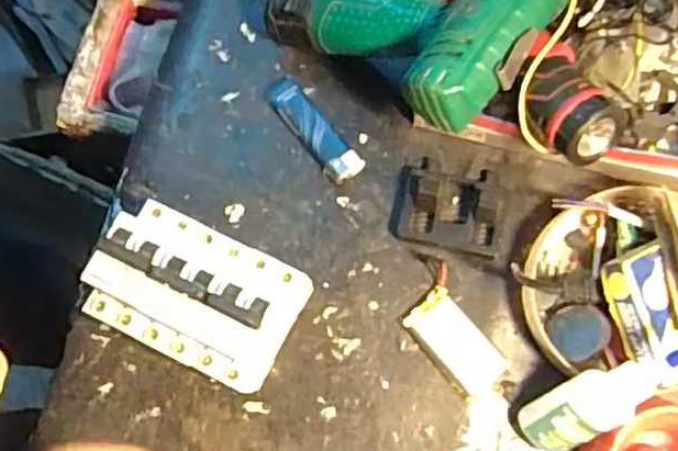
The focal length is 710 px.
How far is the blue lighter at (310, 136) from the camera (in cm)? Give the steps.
Edge pixels: (274, 84), (354, 177)
Actual size ~ 8.2 cm
Size in pixels = sqrt((354 - 274)**2 + (177 - 84)**2) = 123 px
Distance from the camera = focal length * actual size / size in pixels = 710 * 8.2 / 123 = 47.3 cm
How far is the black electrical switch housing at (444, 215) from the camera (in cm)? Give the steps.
Edge pixels: (395, 196), (501, 217)
Actual size ~ 7.0 cm
Size in pixels = sqrt((501 - 395)**2 + (217 - 196)**2) = 108 px
Distance from the camera = focal length * actual size / size in pixels = 710 * 7.0 / 108 = 46.0 cm
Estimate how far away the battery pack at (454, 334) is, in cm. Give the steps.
Edge pixels: (419, 301), (494, 390)
Actual size ~ 7.4 cm
Size in pixels = sqrt((494 - 419)**2 + (390 - 301)**2) = 116 px
Distance from the camera = focal length * actual size / size in pixels = 710 * 7.4 / 116 = 45.3 cm
